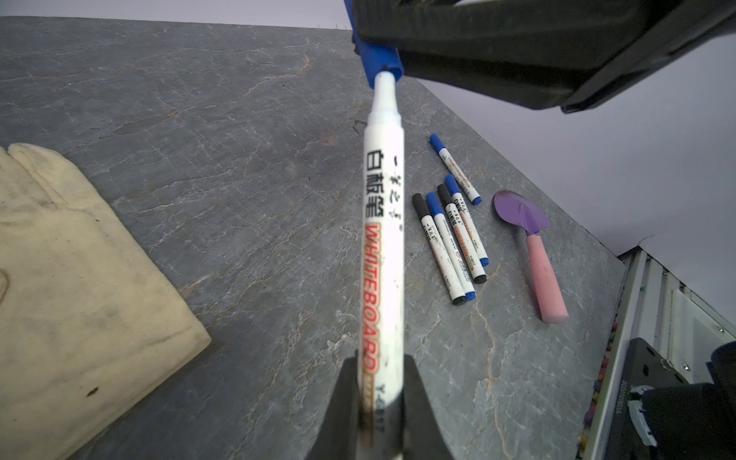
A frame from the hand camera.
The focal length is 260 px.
point-to-point distance the blue cap at (x=378, y=59)–the spot at (x=175, y=135):
29 cm
the blue cap at (x=378, y=59) depth from viewpoint:
9 cm
the spot at (x=551, y=284)-the spot at (x=578, y=444) closer to camera:
the spot at (x=578, y=444)
viewer distance to the spot at (x=169, y=186):
24 cm
